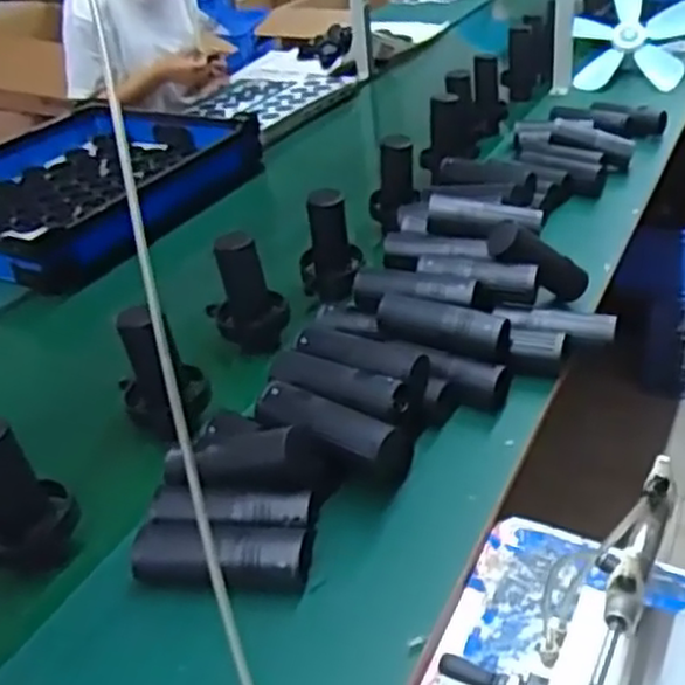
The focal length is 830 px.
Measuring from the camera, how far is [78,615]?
2.676 ft

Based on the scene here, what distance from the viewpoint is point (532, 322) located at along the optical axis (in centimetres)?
107.7

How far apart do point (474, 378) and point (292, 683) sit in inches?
16.30

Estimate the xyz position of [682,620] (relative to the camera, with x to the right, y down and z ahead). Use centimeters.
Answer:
(24.2, 19.8, 55.8)

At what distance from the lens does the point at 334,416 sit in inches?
34.01

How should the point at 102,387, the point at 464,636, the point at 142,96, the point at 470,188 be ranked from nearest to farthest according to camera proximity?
the point at 464,636 → the point at 102,387 → the point at 470,188 → the point at 142,96

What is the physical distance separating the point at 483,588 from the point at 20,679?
0.428 meters

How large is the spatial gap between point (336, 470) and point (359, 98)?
1633 millimetres

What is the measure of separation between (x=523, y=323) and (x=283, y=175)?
3.127 ft

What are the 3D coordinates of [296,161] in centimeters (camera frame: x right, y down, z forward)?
(-10.2, -42.1, 197.4)

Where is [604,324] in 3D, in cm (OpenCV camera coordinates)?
(34.9, -2.4, 106.3)

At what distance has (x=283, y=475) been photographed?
0.829m

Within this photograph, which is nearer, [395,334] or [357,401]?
[357,401]

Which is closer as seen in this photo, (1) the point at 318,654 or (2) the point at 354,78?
(1) the point at 318,654

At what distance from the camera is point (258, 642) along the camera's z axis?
0.761 m

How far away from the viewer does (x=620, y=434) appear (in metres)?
2.202

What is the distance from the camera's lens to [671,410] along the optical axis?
215.1cm

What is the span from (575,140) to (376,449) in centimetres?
101.7

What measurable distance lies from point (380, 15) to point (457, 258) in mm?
1894

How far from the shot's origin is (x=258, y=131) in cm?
185.1

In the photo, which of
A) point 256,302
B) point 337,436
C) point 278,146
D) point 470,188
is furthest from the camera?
point 278,146

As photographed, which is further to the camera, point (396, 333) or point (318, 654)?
point (396, 333)

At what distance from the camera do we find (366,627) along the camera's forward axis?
807 millimetres
